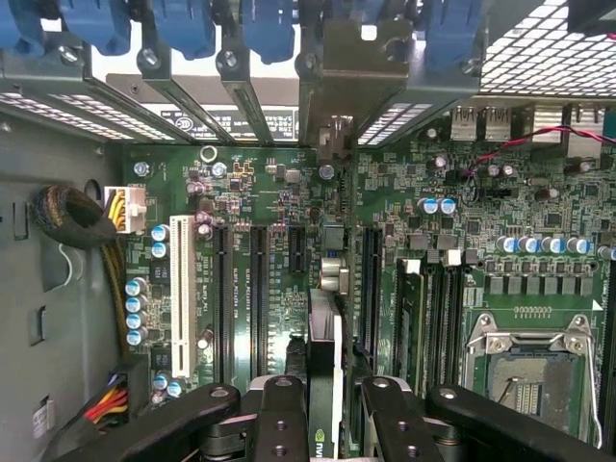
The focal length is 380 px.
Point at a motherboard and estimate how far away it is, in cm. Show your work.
Location: (472, 281)
Edge pixels: (127, 271), (608, 295)
Size in pixels = √((608 - 127)² + (295 - 271)²) = 482 px
Physical size ≈ 27.3 cm
Depth = focal length · physical size / size in pixels = 380 · 27.3 / 482 = 21.5 cm
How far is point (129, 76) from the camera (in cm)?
10.2
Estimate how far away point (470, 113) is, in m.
0.19
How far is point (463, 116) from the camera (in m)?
0.19
